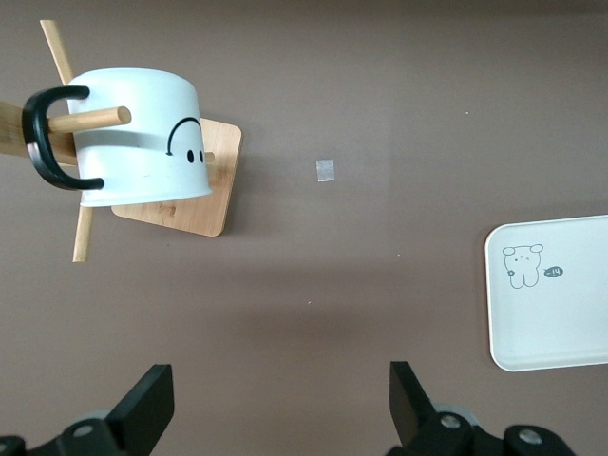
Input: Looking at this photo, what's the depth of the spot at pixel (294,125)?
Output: 523mm
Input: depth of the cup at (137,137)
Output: 238mm
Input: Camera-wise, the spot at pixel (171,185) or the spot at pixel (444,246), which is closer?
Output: the spot at pixel (171,185)
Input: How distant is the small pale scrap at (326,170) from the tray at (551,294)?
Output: 381mm
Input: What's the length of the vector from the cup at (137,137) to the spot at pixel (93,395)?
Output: 492mm
